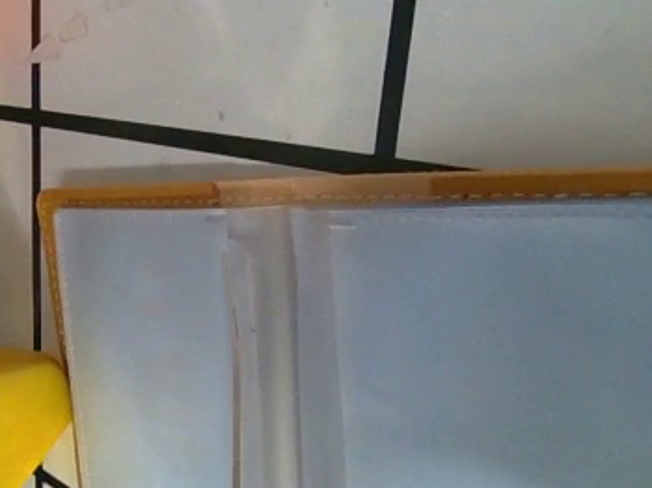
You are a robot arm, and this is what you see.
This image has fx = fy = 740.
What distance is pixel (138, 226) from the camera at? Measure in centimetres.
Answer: The depth is 14.6cm.
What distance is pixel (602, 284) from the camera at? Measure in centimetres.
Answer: The depth is 10.0cm.
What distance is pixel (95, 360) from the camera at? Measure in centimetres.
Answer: The depth is 16.0cm.
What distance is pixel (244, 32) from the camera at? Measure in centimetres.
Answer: The depth is 13.6cm.
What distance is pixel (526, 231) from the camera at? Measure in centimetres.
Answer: The depth is 10.6cm.
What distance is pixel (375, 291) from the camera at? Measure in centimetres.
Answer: The depth is 11.7cm.
